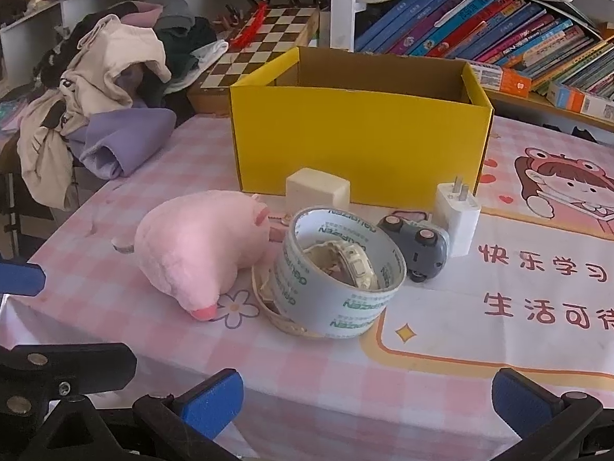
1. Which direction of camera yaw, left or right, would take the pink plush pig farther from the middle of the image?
right
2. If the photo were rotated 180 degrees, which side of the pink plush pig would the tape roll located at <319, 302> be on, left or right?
left
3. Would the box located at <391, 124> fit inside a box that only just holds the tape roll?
no
